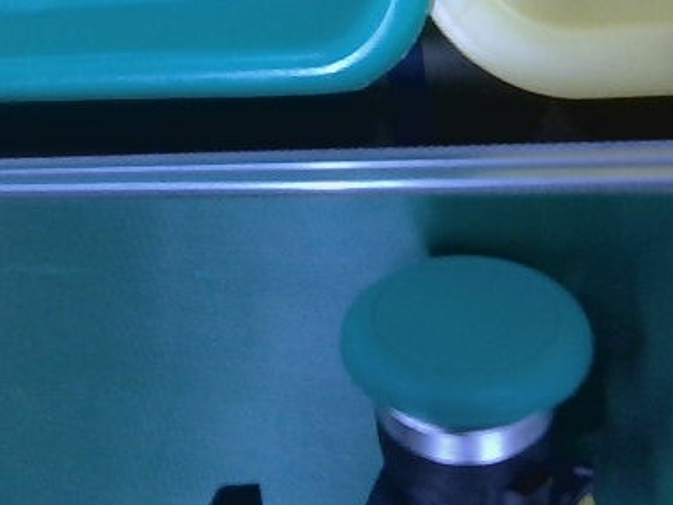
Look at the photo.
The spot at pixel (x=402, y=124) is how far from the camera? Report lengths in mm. 207mm.
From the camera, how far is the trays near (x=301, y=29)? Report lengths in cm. 19.1cm.
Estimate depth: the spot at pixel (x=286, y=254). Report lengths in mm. I'd say 161mm.
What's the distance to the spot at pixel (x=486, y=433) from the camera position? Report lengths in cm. 12.6cm.
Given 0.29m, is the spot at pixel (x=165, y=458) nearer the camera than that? yes
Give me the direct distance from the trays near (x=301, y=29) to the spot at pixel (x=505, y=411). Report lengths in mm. The distance is about 107mm.
